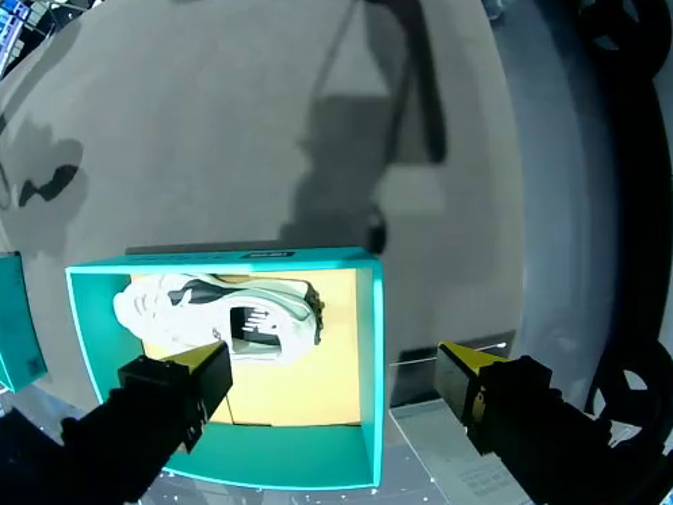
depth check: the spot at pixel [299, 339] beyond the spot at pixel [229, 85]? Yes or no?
no
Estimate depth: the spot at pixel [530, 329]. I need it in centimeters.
41.5 cm
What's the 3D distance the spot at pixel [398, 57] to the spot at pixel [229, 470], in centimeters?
65.0 cm
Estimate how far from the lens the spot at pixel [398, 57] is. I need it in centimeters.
35.6 cm
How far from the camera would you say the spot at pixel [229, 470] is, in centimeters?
29.3 cm
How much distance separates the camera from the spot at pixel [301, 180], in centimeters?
37.2 cm
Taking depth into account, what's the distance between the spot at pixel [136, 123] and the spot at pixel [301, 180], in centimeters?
30.3 cm
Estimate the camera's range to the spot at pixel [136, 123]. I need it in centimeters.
34.8 cm
